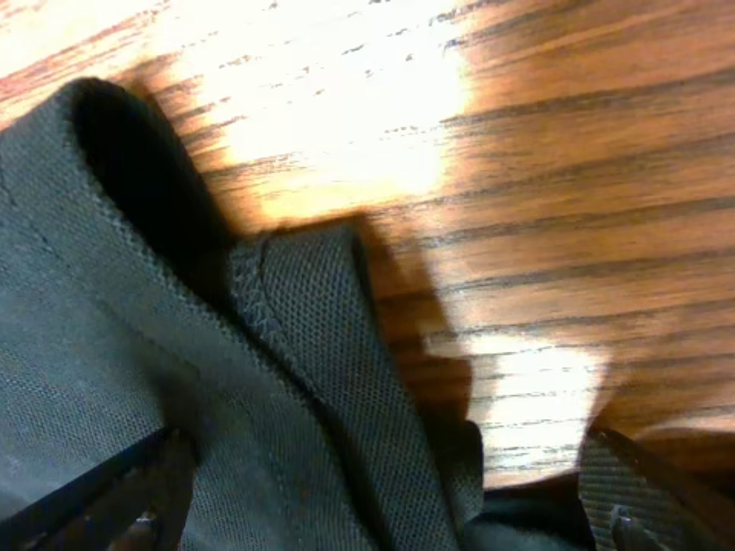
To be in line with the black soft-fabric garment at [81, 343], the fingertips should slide 5.2 centimeters to the left.
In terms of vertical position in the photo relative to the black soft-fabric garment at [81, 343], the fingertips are further down.
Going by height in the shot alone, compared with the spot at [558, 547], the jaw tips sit higher.
